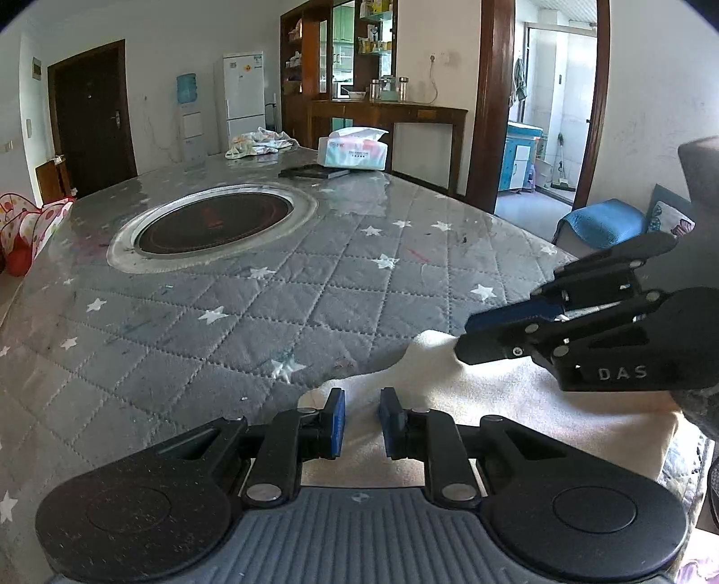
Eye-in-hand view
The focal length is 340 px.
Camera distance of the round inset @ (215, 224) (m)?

0.41

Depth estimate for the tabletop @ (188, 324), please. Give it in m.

0.24

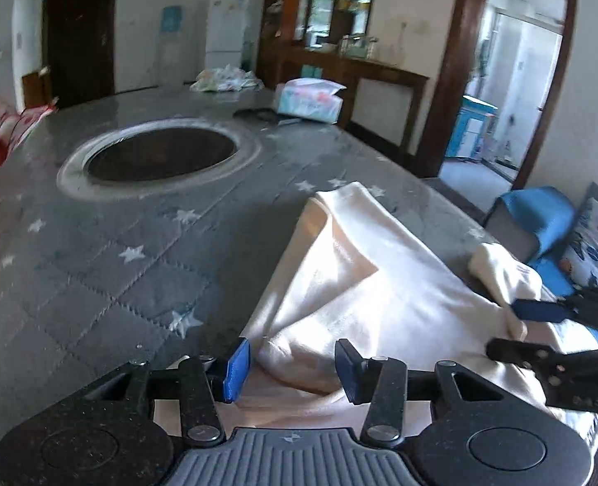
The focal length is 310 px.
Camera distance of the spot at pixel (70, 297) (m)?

0.18

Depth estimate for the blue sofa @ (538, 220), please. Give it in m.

0.77

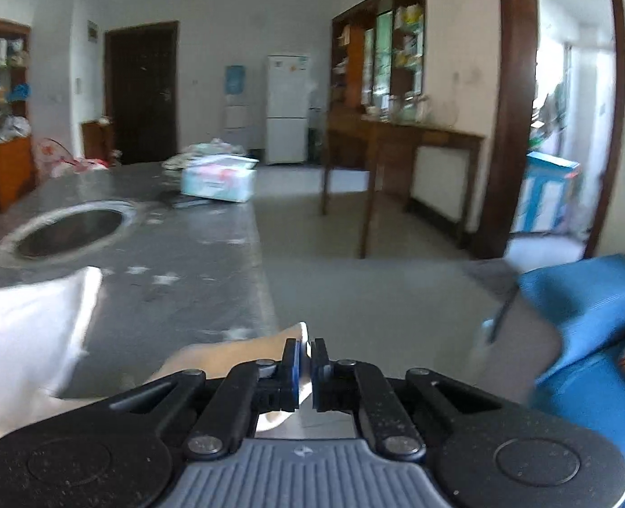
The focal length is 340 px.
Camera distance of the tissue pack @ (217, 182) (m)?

0.60

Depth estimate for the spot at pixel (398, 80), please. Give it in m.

2.77

